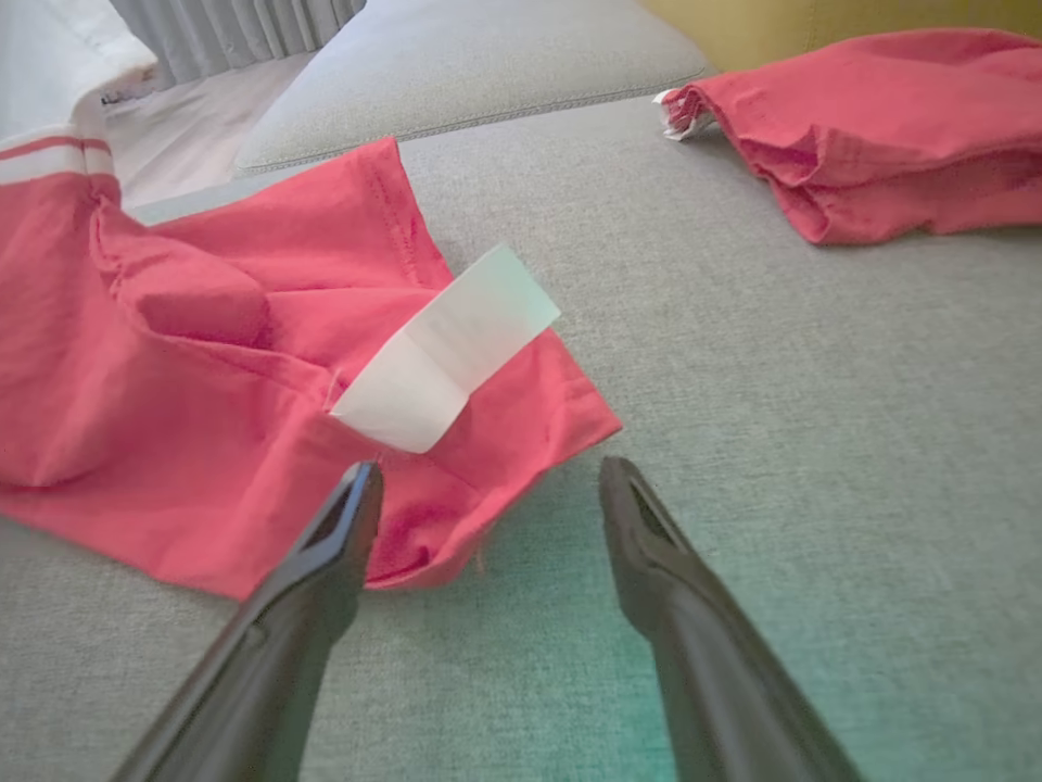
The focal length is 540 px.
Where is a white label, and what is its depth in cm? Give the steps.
Position in the image: (439, 360)
Edge pixels: (368, 437), (529, 271)
Span in the image = √((529 − 368)² + (437 − 271)²) = 231 px
Real span ≈ 5.8 cm
Distance = focal length × real span ÷ span in the image = 540 × 5.8 ÷ 231 = 13.6 cm
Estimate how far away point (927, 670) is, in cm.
10.9
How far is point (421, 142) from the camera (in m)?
0.36
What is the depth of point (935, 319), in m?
0.17
